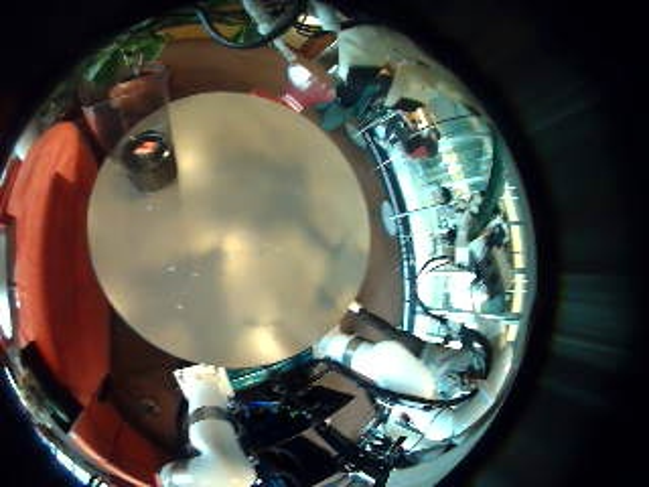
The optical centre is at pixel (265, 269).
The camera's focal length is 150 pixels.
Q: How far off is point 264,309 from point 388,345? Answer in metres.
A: 0.310 metres
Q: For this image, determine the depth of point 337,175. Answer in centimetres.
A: 47.2 centimetres
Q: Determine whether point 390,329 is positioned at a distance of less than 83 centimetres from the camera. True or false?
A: False
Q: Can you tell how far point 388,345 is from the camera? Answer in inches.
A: 10.2 inches
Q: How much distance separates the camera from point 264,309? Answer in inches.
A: 14.3 inches
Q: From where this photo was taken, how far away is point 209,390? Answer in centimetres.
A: 31.2 centimetres
